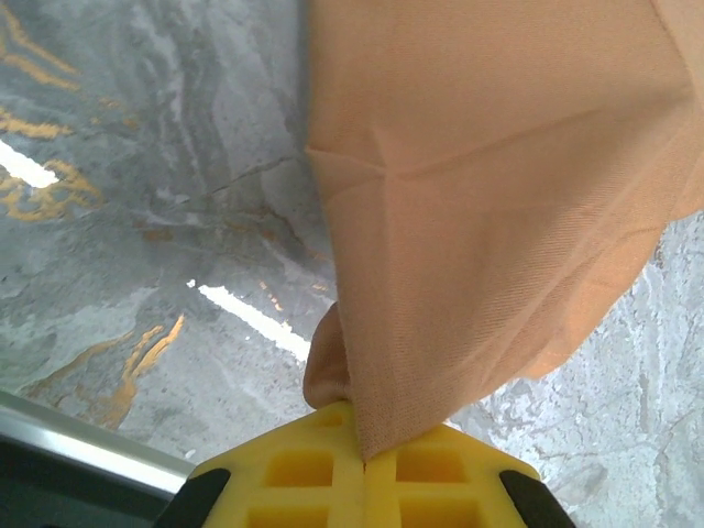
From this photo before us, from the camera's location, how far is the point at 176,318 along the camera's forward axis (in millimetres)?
120

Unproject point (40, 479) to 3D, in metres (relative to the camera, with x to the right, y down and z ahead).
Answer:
(-0.092, 0.062, 0.124)

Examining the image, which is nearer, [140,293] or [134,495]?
[140,293]

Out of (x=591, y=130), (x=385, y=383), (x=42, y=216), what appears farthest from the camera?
(x=591, y=130)

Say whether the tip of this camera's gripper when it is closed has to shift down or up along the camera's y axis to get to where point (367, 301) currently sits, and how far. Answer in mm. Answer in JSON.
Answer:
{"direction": "up", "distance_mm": 27}

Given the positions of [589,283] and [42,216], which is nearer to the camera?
[42,216]

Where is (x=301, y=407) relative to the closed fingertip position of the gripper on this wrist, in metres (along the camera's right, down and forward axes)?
(-0.020, 0.013, 0.053)

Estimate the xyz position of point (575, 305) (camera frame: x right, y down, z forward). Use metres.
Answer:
(0.081, 0.015, 0.159)

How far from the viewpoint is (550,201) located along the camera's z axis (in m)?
0.12

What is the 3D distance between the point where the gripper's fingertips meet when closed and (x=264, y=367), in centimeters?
5.2

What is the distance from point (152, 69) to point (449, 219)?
0.08 meters

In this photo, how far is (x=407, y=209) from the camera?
11.2cm

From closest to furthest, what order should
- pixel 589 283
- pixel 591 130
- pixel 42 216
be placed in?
pixel 42 216 < pixel 591 130 < pixel 589 283

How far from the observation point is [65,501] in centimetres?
12.8

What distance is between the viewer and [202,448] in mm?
141

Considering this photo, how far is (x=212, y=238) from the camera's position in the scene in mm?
114

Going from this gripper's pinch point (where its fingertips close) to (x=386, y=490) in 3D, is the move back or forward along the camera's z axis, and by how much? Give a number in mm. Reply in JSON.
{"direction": "back", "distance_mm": 34}

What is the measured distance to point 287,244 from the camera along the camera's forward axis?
0.12 m

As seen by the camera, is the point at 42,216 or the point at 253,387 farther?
the point at 253,387

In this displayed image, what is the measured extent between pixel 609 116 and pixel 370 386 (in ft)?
0.39

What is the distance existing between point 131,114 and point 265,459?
8.1 cm

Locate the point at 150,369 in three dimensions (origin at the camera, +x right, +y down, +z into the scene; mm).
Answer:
(-60, 30, 124)

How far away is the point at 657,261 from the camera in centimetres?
17.2

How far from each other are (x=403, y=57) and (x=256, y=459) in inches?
3.81

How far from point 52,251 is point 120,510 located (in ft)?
0.29

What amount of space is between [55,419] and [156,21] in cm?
11.0

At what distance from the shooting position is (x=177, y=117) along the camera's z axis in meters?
0.10
